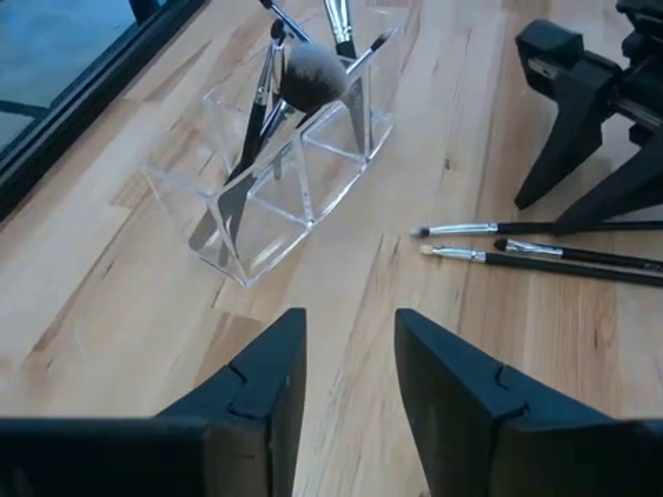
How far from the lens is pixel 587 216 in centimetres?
25.9

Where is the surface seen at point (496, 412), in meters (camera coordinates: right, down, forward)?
(0.022, 0.022, 0.061)

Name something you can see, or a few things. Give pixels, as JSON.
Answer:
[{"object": "clear container", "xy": [281, 164]}]

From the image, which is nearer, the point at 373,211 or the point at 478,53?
the point at 373,211

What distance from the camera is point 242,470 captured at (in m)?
0.05

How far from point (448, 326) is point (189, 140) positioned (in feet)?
0.81

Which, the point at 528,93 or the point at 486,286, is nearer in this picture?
the point at 486,286

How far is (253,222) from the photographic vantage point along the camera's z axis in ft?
0.97

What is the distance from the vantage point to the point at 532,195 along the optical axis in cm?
27.8

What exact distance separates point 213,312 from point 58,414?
0.10m

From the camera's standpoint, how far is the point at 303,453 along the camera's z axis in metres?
0.21

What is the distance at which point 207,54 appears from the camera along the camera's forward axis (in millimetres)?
431

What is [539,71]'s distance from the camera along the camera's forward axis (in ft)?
0.92

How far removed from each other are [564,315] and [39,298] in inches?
12.21

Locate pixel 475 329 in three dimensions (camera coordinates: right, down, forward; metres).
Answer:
(0.076, 0.043, 0.240)

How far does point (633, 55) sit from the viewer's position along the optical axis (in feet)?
0.82

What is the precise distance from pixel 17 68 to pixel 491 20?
99.49 inches

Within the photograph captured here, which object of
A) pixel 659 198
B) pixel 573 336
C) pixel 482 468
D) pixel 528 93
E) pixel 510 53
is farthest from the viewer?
pixel 510 53
